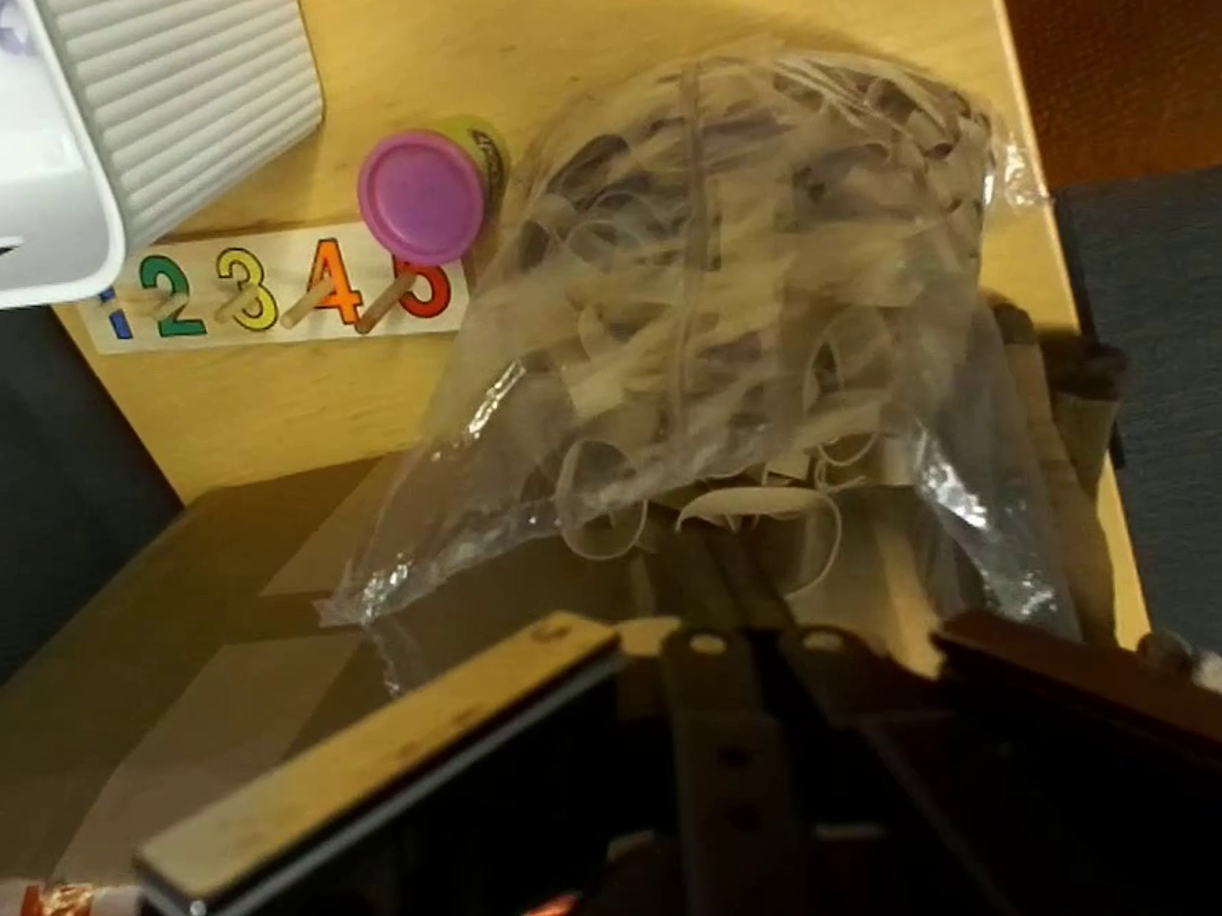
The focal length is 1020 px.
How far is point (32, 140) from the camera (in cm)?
49.6
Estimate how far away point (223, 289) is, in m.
0.488
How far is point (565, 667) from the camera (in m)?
0.116
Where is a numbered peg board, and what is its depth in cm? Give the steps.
Pixel: (259, 267)
Edge pixels: (268, 232), (275, 343)
Span in the image = sqrt((275 - 268)^2 + (343 - 232)^2) = 111 px
True span: about 5.4 cm
Distance = focal length * true span / span in the image = 1020 * 5.4 / 111 = 49.6 cm
